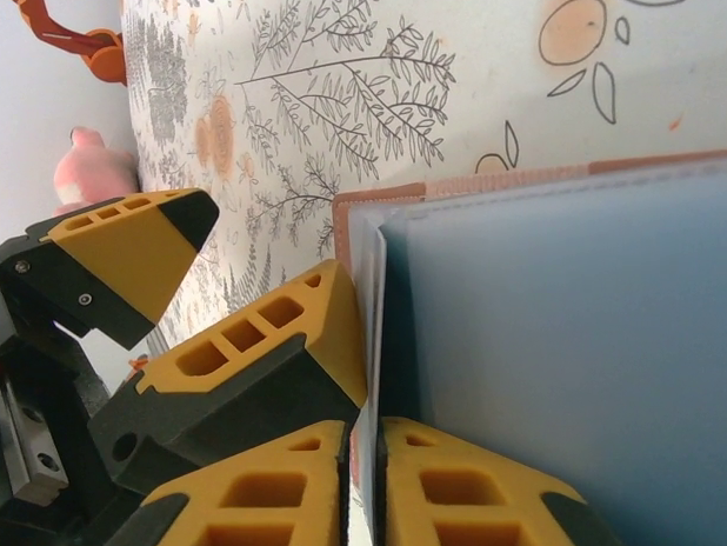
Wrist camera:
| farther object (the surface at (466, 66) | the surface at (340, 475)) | the surface at (466, 66) |
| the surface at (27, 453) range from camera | 4.2 in |
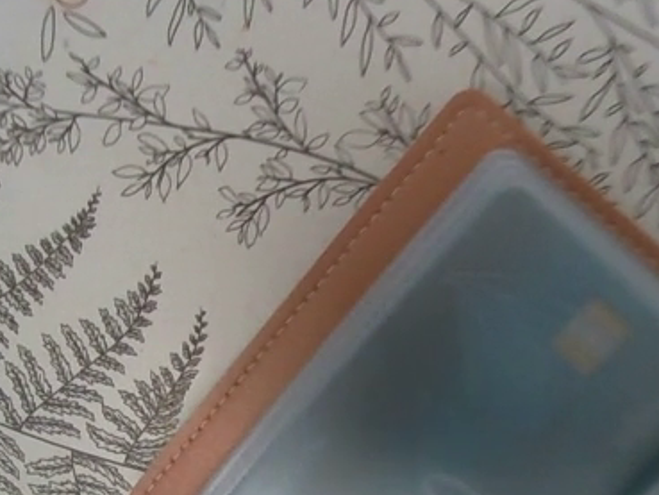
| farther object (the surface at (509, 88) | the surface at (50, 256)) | the surface at (50, 256) |
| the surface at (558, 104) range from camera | 4.9 in |
